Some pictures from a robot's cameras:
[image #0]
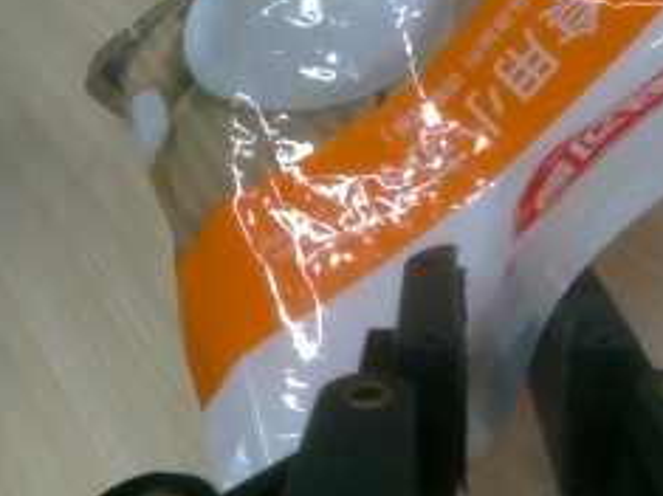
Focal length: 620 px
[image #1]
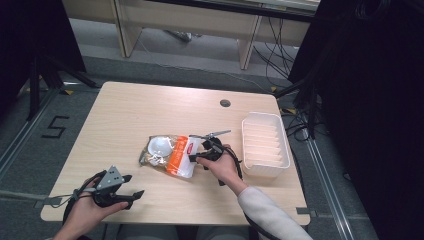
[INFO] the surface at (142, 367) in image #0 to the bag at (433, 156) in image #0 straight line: 102mm
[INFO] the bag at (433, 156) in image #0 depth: 136mm
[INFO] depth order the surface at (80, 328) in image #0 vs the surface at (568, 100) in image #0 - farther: the surface at (80, 328) in image #0
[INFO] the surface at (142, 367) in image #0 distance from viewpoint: 181mm
